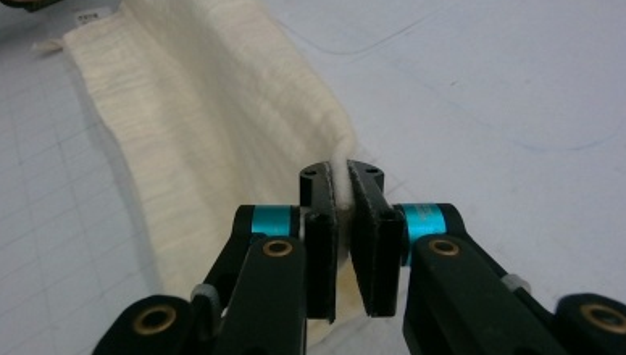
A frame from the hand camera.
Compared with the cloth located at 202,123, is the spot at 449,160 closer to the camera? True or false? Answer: true
